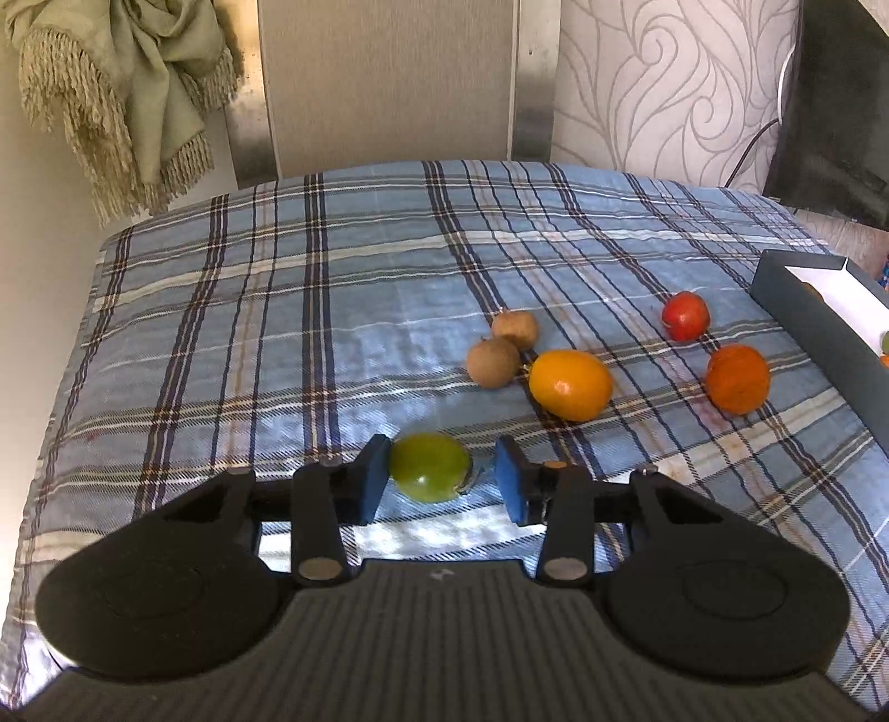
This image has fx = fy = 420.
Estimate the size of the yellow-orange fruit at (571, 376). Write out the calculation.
Actual span ≈ 3.2 cm
Opposite edges: (564, 420), (576, 350)
Span in the image = √((576 - 564)² + (420 - 350)²) = 71 px
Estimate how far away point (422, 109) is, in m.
0.425
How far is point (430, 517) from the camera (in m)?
0.149
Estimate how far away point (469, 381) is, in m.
0.203
